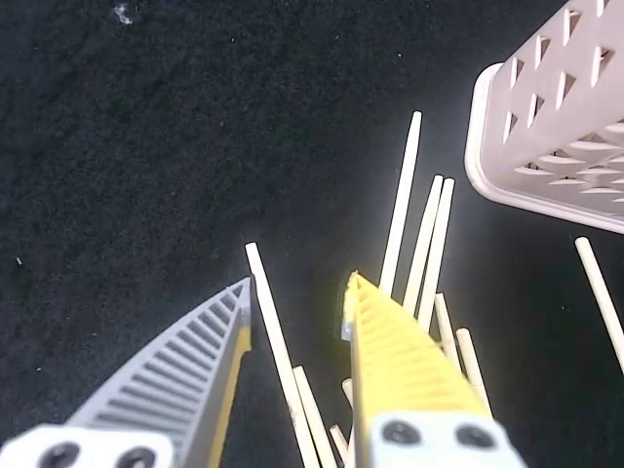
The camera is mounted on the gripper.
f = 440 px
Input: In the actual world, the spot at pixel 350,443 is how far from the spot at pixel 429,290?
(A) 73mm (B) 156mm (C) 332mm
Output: A
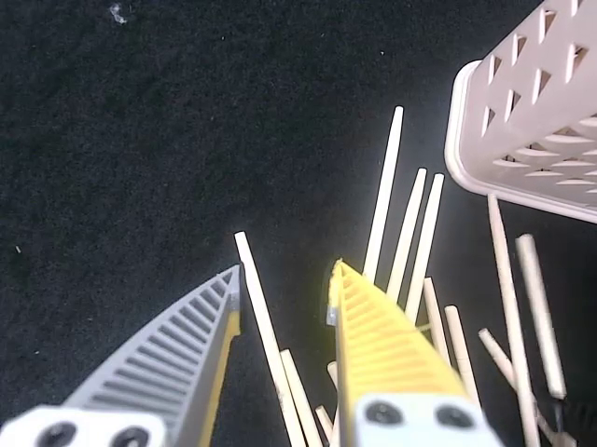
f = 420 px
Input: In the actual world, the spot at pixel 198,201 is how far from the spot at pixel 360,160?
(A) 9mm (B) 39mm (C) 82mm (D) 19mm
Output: C
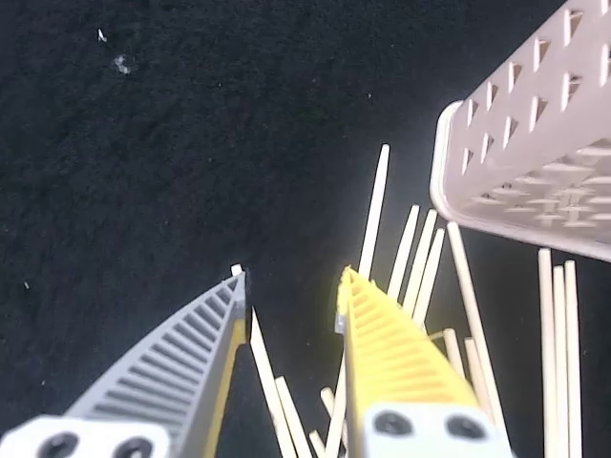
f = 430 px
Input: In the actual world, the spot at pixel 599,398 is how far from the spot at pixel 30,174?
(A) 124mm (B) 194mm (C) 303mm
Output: C
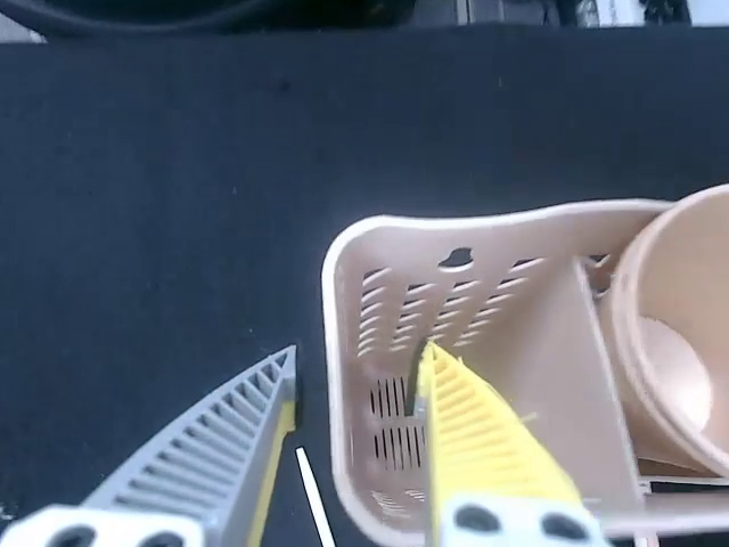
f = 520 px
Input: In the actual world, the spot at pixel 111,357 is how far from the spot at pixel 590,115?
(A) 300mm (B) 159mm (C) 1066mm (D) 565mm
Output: A
